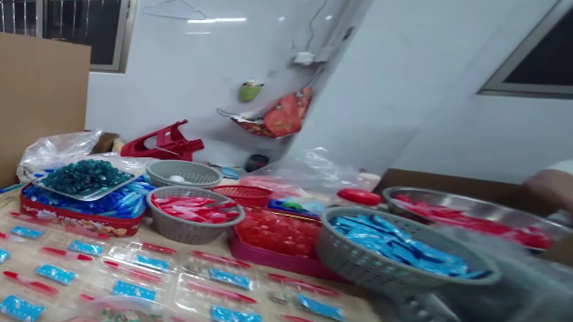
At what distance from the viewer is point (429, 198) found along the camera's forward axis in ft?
4.715

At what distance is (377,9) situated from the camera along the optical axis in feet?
5.908

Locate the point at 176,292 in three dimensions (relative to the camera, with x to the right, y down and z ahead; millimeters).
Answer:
(-156, 329, 544)

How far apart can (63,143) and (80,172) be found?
0.229 m

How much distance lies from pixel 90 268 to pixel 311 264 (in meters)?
0.481

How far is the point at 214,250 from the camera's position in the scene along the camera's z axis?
75.2 centimetres

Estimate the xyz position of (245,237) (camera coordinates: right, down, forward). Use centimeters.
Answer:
(-6.4, 24.1, 78.7)

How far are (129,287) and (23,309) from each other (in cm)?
20.5

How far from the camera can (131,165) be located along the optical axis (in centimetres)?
86.8

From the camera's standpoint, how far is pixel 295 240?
0.811 metres

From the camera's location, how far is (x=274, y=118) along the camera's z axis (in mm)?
1998

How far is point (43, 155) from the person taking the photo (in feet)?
2.236

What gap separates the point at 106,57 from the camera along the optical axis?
1880mm

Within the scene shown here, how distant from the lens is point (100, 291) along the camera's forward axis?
44.6 centimetres

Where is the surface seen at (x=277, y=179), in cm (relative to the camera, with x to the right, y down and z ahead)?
(-0.7, 8.1, 121.7)
